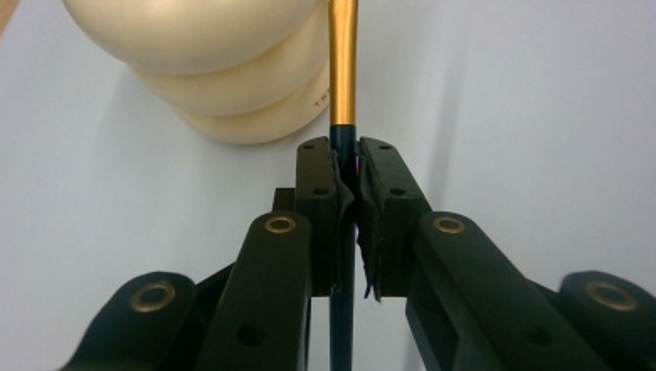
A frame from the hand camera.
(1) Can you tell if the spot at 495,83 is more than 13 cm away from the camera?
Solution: Yes
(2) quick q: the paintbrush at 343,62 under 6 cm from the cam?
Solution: No
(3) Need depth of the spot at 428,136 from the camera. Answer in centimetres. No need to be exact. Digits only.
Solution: 19
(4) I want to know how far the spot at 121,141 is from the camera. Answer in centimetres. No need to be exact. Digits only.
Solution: 21
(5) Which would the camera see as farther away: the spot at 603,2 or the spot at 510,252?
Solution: spot at 603,2
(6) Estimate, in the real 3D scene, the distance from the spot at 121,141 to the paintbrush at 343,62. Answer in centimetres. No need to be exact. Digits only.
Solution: 17
